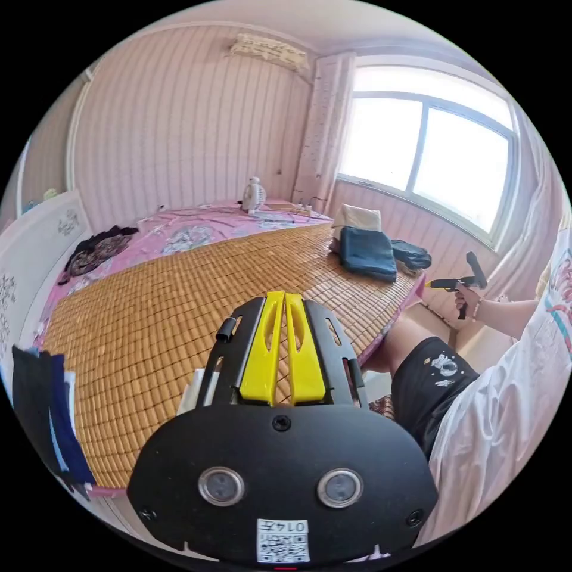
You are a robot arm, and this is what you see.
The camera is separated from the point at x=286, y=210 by 1.76 meters.
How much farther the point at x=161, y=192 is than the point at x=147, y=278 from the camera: 0.80 meters.
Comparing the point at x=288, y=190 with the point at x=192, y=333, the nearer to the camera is the point at x=192, y=333.
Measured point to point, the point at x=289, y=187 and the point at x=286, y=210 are 1.06 meters apart.
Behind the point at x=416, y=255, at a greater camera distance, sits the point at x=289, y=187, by 1.47 meters.
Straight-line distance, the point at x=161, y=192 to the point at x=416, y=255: 2.64 meters.
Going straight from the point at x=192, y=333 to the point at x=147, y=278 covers 0.45 meters.
